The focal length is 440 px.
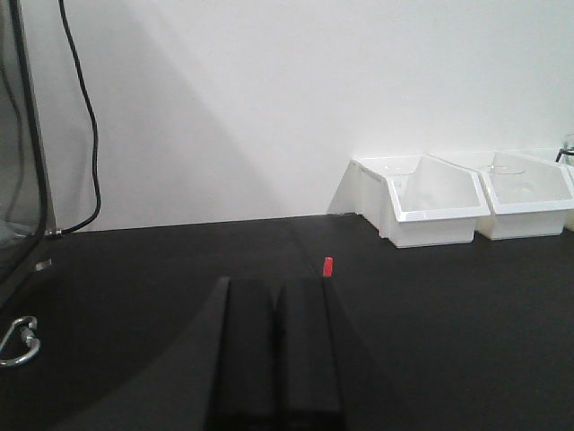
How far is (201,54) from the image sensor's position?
79.9 centimetres

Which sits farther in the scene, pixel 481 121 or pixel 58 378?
pixel 481 121

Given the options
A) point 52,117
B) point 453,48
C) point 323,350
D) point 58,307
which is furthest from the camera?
point 453,48

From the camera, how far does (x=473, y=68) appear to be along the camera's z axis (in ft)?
2.884

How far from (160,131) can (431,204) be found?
1.718 feet

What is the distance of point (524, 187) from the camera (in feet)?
2.714

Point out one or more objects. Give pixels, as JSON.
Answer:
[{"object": "thin bright red plastic spoon", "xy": [327, 266]}]

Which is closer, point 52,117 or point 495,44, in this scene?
point 52,117

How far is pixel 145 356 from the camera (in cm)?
45.0

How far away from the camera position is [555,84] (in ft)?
2.999

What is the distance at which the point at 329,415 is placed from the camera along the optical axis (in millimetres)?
69

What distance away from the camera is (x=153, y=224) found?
0.861m

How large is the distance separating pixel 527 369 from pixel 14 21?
0.734 meters

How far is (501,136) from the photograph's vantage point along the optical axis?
92.7 cm

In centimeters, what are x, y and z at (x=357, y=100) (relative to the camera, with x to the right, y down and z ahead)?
(15.6, -18.5, 86.1)

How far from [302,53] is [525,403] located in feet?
2.126

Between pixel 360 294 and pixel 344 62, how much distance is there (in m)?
0.466

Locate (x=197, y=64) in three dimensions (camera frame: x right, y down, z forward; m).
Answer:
(-0.143, -0.237, 0.802)
